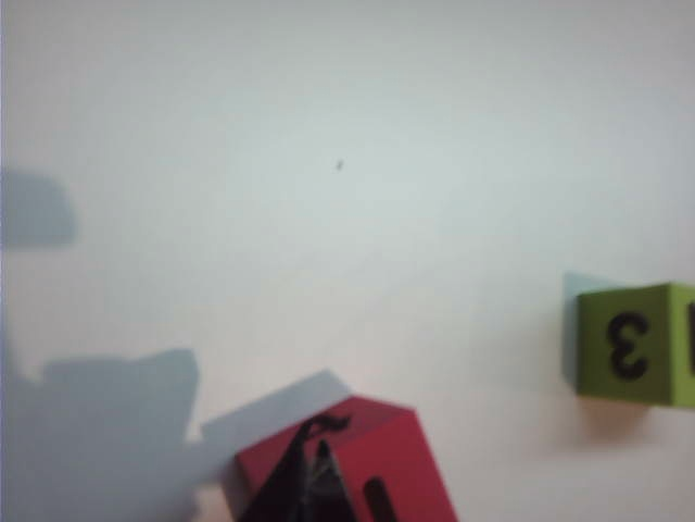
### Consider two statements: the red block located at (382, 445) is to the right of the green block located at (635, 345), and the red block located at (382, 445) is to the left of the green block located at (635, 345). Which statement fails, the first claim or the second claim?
the first claim

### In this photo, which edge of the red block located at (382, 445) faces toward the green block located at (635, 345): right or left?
right

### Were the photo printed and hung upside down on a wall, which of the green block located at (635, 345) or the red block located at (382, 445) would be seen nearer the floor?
the green block

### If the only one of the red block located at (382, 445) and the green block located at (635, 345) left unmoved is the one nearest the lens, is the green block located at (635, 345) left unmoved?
no

